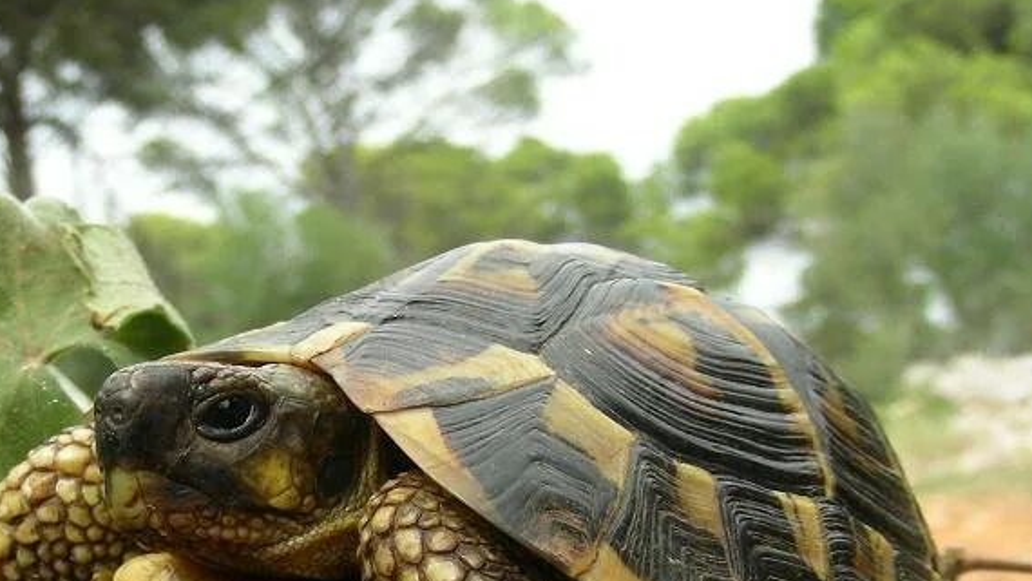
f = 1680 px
need distance the tortoise seen at (520, 502) to the tortoise shell seen at (652, 458)
Use millimeters. Reply in plain English. -> The distance of the tortoise seen at (520, 502) from the tortoise shell seen at (652, 458) is about 24 millimetres.
Estimate depth: the tortoise shell seen at (652, 458). Use millimeters. Reply in plain English. -> The tortoise shell seen at (652, 458) has a depth from the camera of 236 millimetres.
What distance separates pixel (428, 545) from the camera? Use millimeters. Reply in plain English. -> From the viewpoint of this photo, pixel (428, 545) is 226 millimetres away.
How far from the camera would you say the tortoise seen at (520, 502) is? Use millimeters. Reply in plain English. -> In camera coordinates, the tortoise seen at (520, 502) has a depth of 224 millimetres.
What's the depth to pixel (439, 429)? Use millimeters. Reply in plain English. -> In this image, the depth of pixel (439, 429) is roughly 230 millimetres.
How much distance separates the camera from pixel (138, 431)? Use millimeters. Reply in plain English. -> In this image, the depth of pixel (138, 431) is roughly 231 millimetres.
Estimate the distance from the camera to pixel (649, 371). Use millimeters. Reply in plain English. -> From where the picture was taken, pixel (649, 371) is about 249 millimetres away.
